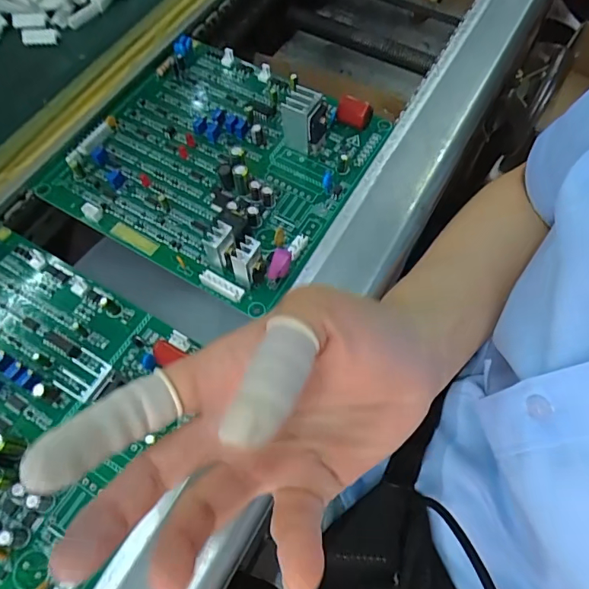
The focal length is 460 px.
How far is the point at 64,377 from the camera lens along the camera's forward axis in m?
0.25

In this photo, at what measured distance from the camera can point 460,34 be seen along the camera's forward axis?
1.202ft

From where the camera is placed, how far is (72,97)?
331 millimetres

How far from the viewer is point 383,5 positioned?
53.3 cm

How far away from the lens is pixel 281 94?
35.0 cm

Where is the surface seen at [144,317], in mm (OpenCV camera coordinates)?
(-86, 13, 268)

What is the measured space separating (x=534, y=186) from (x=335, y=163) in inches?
5.06

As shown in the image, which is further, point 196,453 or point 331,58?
point 331,58

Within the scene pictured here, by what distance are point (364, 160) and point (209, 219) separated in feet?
0.37

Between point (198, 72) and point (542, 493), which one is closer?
point (542, 493)

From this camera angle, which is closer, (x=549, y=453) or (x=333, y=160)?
(x=549, y=453)

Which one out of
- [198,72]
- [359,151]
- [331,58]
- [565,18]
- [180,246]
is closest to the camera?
[180,246]

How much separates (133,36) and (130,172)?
12.5 cm

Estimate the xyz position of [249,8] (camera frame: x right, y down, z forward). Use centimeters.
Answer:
(-4.3, -27.2, 44.1)

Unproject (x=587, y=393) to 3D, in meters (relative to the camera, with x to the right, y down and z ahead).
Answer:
(0.113, 0.038, 0.179)

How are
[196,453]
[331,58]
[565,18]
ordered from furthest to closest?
1. [565,18]
2. [331,58]
3. [196,453]

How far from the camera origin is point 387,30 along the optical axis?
0.56m

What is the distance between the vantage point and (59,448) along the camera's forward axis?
146 mm

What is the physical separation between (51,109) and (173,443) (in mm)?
266

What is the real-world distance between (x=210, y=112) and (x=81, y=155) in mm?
96

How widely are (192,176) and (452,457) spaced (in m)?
0.26

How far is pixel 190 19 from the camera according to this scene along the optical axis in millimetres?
384

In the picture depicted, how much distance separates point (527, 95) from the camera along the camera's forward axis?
0.44 metres
